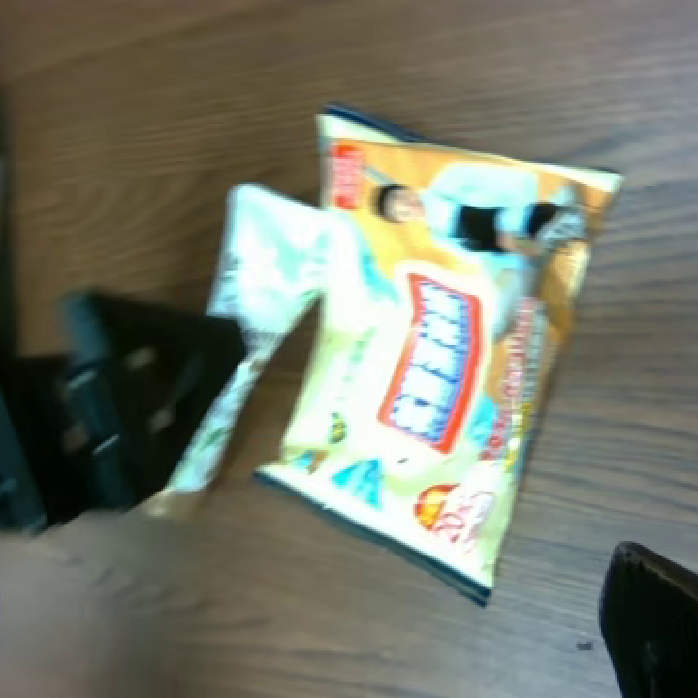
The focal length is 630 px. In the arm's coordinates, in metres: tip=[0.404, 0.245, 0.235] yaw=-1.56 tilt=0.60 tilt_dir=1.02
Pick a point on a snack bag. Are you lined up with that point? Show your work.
Snack bag: pixel (462, 225)
Spot straight below the gripper: (535, 378)
Error right in the image: about -0.029 m
Error up in the image: about 0.064 m
Image right, in the arm's axes = (cos(yaw), sin(yaw)) = (cos(-1.56), sin(-1.56)) = (0.011, -1.000)
Image up, in the arm's axes = (-sin(yaw), cos(yaw)) = (1.000, 0.011)
Move = error right * image right + error up * image up = -0.029 * (0.011, -1.000) + 0.064 * (1.000, 0.011) = (0.064, 0.030) m
New position = tip + move = (0.404, 0.245) + (0.064, 0.030) = (0.468, 0.275) m
Distance to move = sqrt(0.064^2 + 0.030^2) = 0.071 m
Lined up (within 0.02 m)? 0.071 >= 0.02, so no
